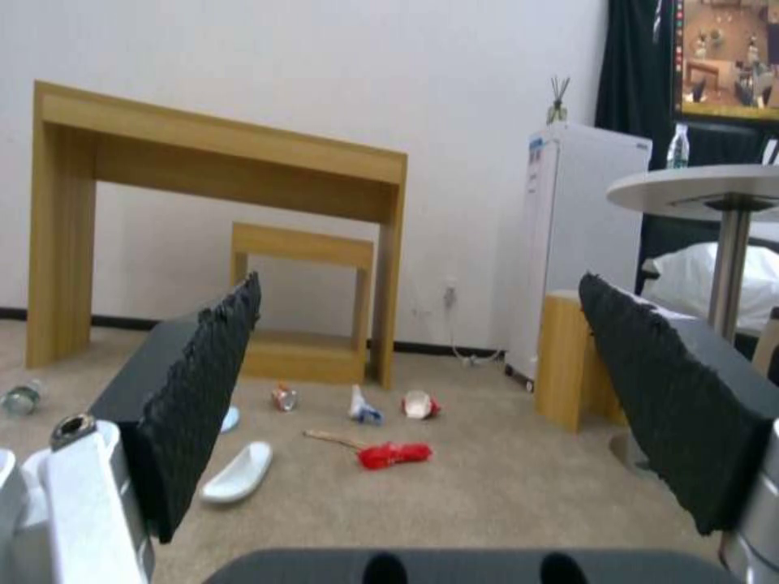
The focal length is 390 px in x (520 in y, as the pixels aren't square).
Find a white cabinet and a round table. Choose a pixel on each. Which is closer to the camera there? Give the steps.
White cabinet: pixel (571, 244), depth ≈ 191.1 cm
Round table: pixel (715, 190), depth ≈ 114.3 cm
Depths: 114.3 < 191.1
Answer: round table
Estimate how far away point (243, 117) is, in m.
2.11
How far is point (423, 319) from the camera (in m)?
2.39
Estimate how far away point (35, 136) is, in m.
1.35
